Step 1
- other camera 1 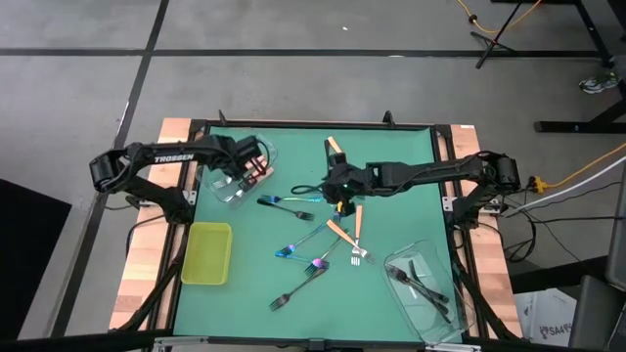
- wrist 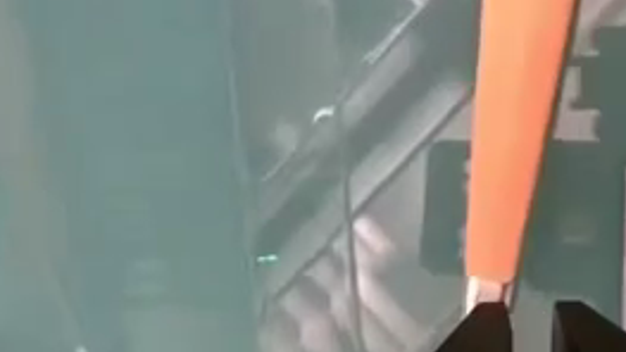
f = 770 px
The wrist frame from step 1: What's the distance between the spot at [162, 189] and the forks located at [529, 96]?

9.1 cm.

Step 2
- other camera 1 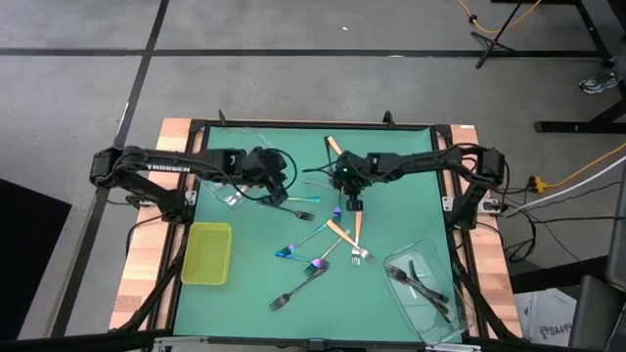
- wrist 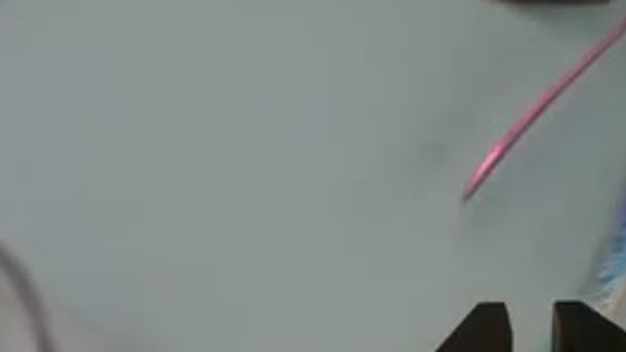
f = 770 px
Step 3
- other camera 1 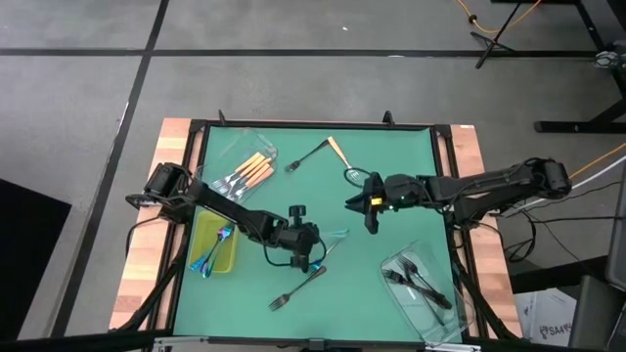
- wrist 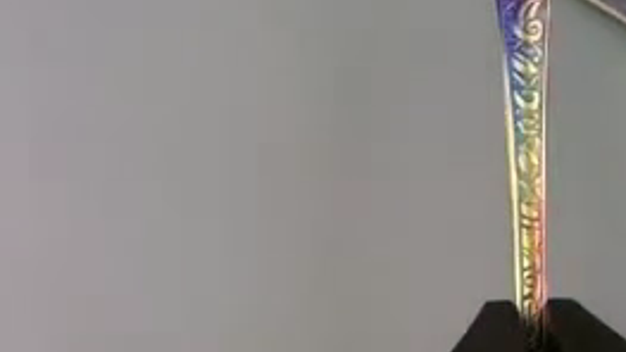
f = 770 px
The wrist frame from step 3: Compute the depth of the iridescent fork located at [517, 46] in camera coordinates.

10.7 cm.

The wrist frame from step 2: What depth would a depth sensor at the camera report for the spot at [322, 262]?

27.5 cm.

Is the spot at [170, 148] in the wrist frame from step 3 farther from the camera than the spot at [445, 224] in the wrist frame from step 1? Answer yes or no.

Yes.

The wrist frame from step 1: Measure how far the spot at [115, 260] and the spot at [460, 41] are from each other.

10.0 cm.

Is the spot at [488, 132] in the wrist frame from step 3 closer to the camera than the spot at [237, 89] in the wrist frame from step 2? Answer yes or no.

Yes.

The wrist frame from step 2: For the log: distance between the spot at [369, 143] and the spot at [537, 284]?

8.0 cm.

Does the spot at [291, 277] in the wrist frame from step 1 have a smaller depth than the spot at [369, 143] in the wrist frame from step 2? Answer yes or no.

Yes.

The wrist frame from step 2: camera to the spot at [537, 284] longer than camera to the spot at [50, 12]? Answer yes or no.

No.

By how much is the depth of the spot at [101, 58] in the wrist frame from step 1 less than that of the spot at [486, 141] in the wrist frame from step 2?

8.7 cm.

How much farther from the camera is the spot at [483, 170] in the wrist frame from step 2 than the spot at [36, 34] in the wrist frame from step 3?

5.9 cm.

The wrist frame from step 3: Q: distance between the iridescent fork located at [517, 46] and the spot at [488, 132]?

5.3 cm.

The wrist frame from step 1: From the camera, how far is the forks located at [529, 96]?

14.2 cm.

